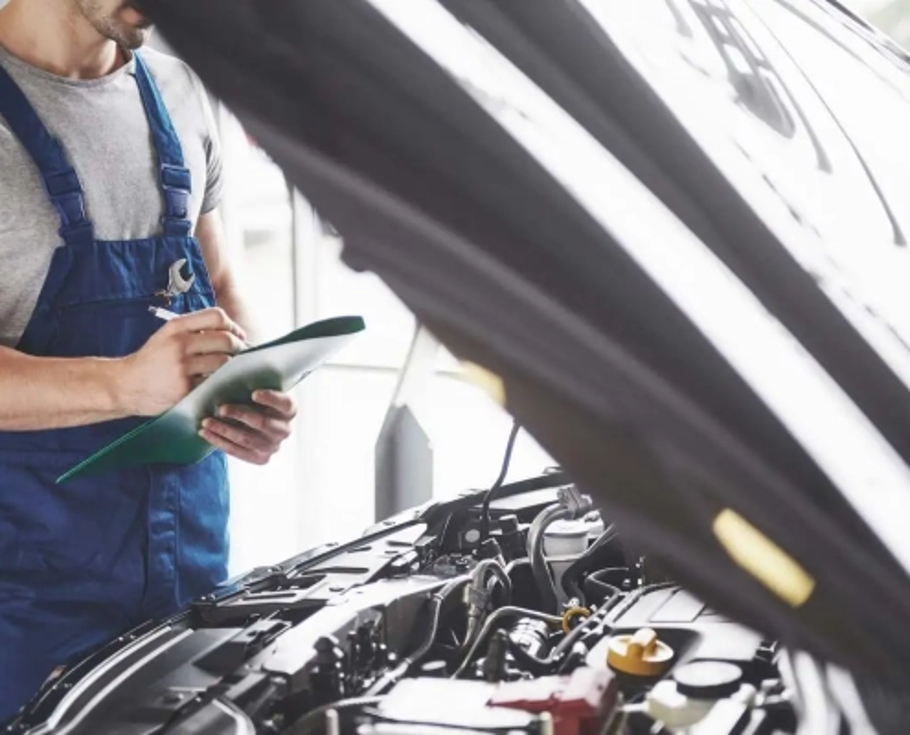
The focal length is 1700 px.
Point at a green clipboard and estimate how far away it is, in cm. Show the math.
Position in the image: (223, 390)
Edge pixels: (57, 482), (359, 316)
Size in the image = √((359 − 57)² + (482 − 316)²) = 345 px
True size ≈ 35.1 cm
Distance from the camera = focal length × true size / size in the image = 1700 × 35.1 / 345 = 173.0 cm
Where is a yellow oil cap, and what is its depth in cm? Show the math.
Position in the image: (638, 655)
Edge pixels: (607, 651), (671, 656)
Size in the image = √((671 − 607)² + (656 − 651)²) = 64 px
True size ≈ 6.1 cm
Distance from the camera = focal length × true size / size in the image = 1700 × 6.1 / 64 = 162.0 cm
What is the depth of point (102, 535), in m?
1.990
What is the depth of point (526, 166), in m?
1.508
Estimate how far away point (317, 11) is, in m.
1.595
